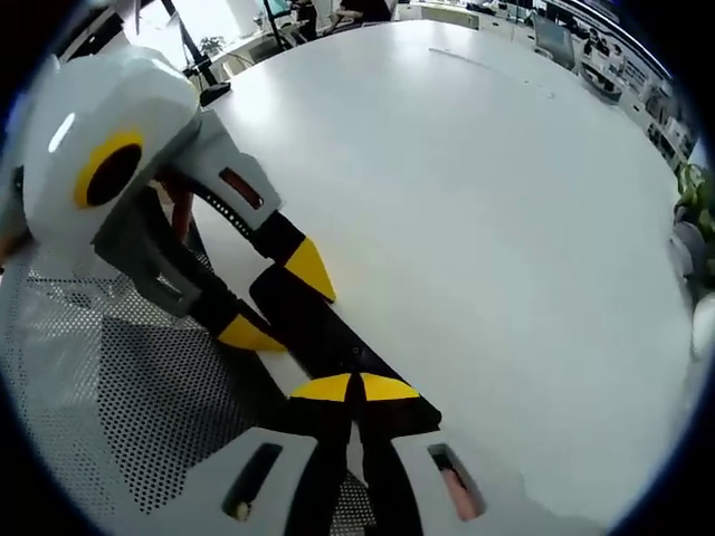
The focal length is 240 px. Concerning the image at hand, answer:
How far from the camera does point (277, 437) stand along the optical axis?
0.055 meters

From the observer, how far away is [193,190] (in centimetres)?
7.3

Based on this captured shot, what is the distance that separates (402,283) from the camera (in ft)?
0.432

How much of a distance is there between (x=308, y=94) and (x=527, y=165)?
1.020 ft

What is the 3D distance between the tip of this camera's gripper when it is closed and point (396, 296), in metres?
0.042

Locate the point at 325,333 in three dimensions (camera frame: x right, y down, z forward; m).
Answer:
(-0.015, 0.033, 0.118)

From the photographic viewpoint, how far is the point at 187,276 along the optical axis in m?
0.084

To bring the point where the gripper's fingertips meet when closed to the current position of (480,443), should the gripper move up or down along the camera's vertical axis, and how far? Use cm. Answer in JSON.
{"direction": "down", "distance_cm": 4.0}

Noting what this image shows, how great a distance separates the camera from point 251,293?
0.432 feet

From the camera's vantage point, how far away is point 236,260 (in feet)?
0.498

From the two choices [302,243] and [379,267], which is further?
[379,267]

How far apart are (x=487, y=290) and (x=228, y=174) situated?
144 millimetres

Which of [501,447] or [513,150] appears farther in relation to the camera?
[513,150]

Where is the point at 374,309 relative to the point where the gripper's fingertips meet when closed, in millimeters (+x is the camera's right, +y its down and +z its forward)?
(-1, -33, 0)

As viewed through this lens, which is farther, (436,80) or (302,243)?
(436,80)

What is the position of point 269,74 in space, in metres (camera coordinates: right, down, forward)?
(-0.201, -0.459, 0.386)

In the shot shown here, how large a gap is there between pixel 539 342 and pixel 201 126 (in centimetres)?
19.8

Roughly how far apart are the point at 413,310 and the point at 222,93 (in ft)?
2.056

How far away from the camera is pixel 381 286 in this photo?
0.435 ft

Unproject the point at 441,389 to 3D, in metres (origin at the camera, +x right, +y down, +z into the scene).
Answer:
(0.045, 0.062, 0.105)

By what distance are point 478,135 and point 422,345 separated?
0.727ft

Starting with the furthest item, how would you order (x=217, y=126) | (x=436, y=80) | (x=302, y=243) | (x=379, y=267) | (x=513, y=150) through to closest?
1. (x=436, y=80)
2. (x=513, y=150)
3. (x=379, y=267)
4. (x=302, y=243)
5. (x=217, y=126)

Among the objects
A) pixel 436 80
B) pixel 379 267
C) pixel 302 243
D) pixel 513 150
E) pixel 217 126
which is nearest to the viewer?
pixel 217 126

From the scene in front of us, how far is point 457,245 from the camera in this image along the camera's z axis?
13.8cm

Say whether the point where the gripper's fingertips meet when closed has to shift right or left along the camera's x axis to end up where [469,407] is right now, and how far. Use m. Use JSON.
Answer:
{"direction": "right", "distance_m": 0.049}

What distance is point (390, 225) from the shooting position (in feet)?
0.491

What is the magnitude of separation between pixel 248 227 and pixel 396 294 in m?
0.084
